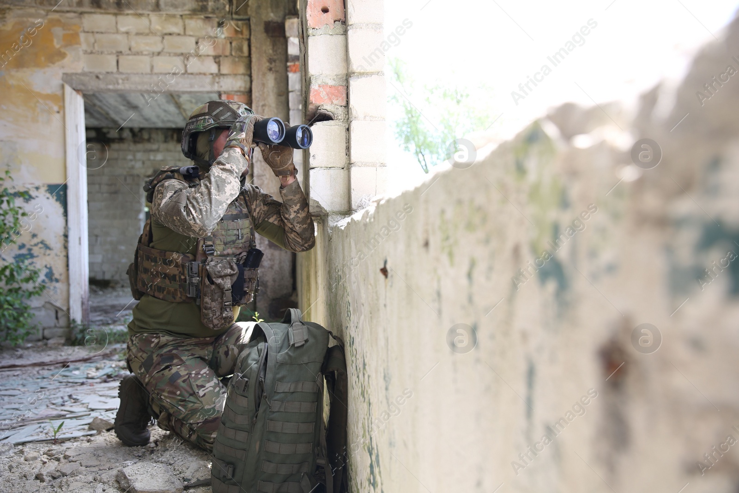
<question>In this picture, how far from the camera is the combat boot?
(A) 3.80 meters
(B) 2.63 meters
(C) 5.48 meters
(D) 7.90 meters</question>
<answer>(B)</answer>
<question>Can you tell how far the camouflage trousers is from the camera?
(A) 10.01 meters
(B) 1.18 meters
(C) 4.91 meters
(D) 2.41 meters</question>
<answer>(D)</answer>
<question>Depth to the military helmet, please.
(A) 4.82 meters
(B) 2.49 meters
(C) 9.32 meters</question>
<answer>(B)</answer>
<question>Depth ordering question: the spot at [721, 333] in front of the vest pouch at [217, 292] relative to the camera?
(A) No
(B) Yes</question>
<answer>(B)</answer>
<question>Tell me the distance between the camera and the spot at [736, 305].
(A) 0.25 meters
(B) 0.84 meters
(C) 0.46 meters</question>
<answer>(B)</answer>
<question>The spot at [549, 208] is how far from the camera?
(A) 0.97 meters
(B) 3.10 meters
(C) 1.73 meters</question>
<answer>(A)</answer>
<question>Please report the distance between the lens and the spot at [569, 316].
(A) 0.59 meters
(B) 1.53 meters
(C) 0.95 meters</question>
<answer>(C)</answer>
